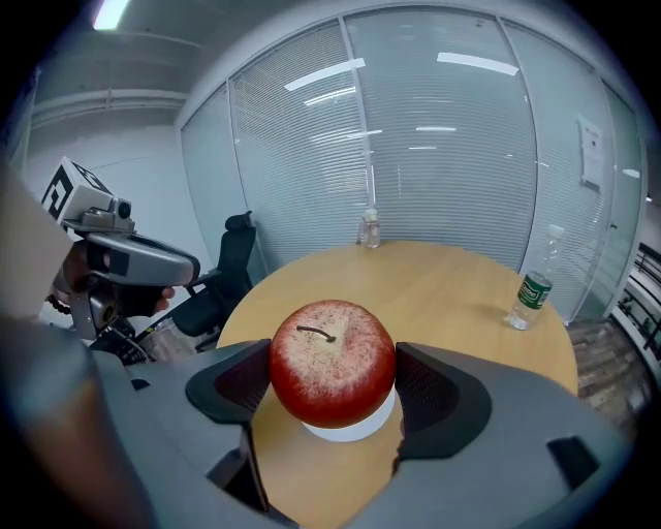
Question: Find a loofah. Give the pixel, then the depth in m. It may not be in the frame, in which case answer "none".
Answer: none

